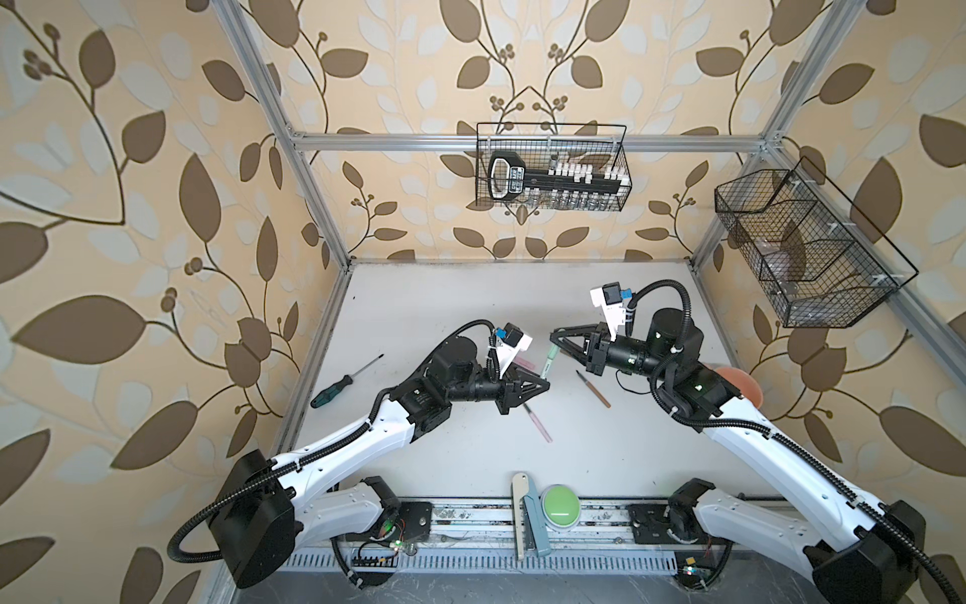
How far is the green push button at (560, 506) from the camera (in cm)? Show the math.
Real span ≈ 7.7 cm
Edge pixels: (542, 506), (579, 506)
Span in the image = 579 − 542 = 37 px
Focal length ≈ 370 px
Distance from the camera = focal length × real span / span in the image = 370 × 7.7 / 37 = 77.0 cm
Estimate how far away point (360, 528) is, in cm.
61.9
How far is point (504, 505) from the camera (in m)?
0.783
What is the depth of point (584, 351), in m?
0.620
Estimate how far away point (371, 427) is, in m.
0.513
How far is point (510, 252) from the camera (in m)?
1.238
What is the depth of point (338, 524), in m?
0.551
